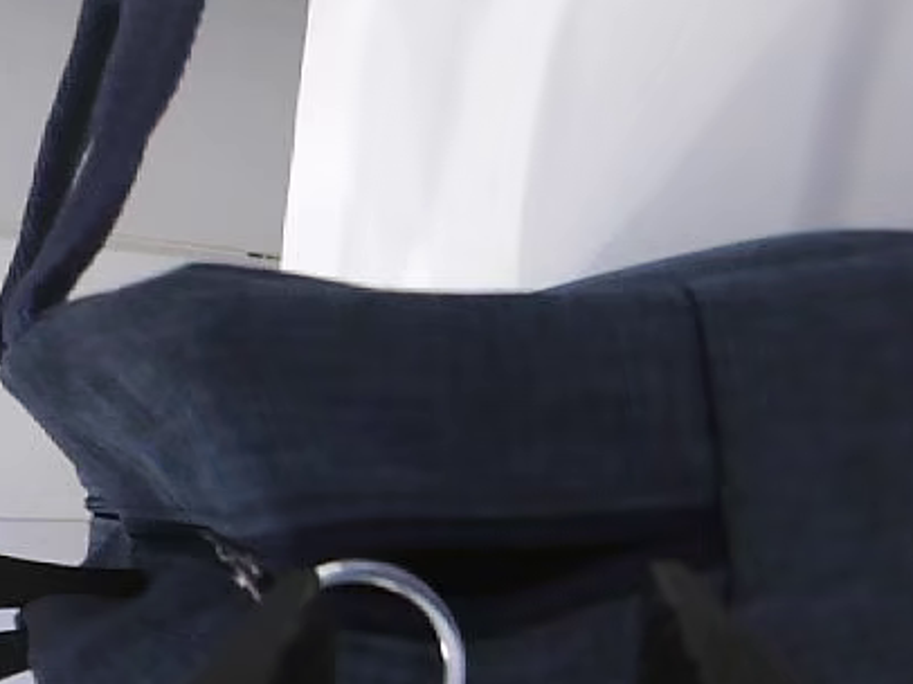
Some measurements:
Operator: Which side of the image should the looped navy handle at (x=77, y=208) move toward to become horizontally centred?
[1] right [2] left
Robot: 1
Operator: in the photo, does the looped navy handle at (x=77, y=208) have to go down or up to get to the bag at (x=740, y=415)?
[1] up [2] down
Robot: 2
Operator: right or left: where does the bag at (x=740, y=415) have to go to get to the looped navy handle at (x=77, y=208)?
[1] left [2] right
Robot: 1
